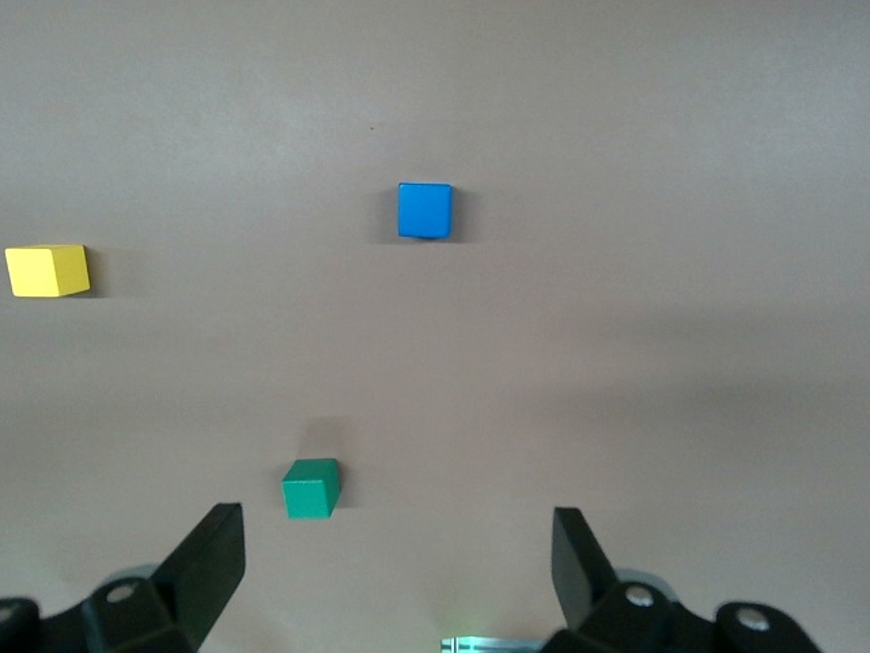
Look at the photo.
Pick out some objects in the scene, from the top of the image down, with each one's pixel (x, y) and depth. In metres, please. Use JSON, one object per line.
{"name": "blue cube", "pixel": [424, 210], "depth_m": 0.498}
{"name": "yellow cube", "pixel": [40, 270], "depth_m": 0.530}
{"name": "green cube", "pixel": [311, 486], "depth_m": 0.577}

